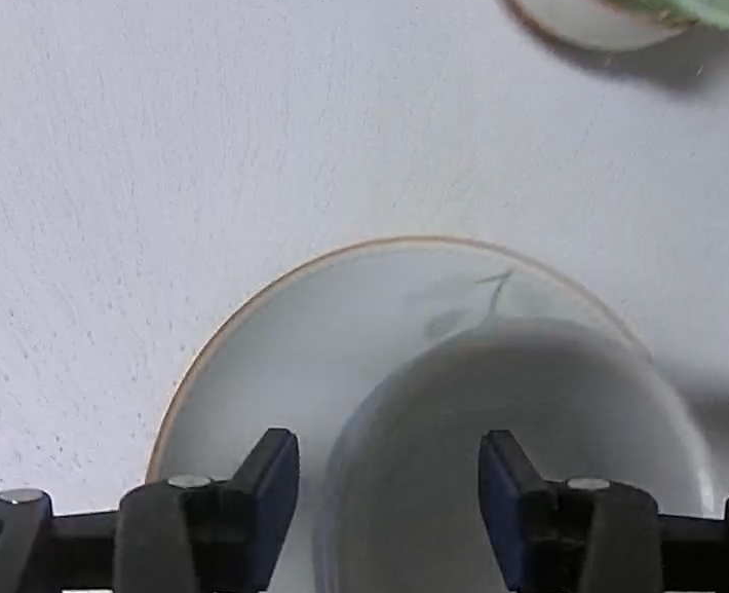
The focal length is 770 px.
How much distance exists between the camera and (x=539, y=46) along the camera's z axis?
13.81 inches

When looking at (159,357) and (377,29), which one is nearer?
(159,357)

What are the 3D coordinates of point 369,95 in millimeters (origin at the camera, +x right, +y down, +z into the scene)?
(2, -84, 314)

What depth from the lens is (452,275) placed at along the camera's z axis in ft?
0.821

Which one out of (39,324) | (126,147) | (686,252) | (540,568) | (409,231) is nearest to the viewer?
(540,568)

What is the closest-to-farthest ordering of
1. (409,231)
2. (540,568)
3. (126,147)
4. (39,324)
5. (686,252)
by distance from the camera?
(540,568) < (39,324) < (126,147) < (409,231) < (686,252)

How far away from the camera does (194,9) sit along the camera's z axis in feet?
0.986

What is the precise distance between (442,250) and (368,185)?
0.218 feet

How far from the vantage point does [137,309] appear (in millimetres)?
263

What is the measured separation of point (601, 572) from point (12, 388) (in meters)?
0.218

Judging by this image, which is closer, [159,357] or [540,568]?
[540,568]

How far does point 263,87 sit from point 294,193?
4.7cm

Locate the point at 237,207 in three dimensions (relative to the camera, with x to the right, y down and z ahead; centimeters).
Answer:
(-4.7, -3.3, 28.4)

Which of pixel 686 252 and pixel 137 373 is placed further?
pixel 686 252

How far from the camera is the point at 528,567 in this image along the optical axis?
105mm

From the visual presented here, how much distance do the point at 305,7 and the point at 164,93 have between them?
0.248ft

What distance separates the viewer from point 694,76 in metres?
0.382

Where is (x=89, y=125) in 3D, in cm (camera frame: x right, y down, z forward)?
(-10.4, -6.4, 27.4)

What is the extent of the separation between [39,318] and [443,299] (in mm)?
138

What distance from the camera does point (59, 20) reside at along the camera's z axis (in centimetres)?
28.1

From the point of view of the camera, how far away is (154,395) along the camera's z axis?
257 millimetres

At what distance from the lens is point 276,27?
310 mm

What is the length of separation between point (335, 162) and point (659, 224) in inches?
6.20
